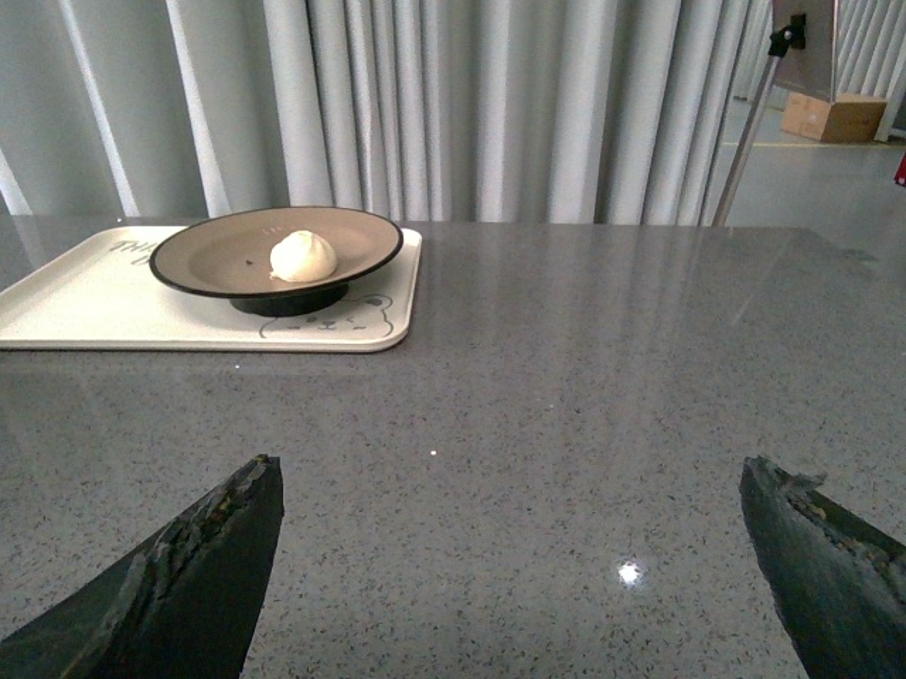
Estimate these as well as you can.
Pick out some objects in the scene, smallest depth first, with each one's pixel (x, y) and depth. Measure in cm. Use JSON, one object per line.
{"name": "cream dumpling", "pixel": [302, 256], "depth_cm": 49.0}
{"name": "white tray", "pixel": [102, 293], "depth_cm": 53.4}
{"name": "brown plate", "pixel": [224, 256], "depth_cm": 54.1}
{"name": "white curtain", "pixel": [544, 111], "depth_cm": 70.3}

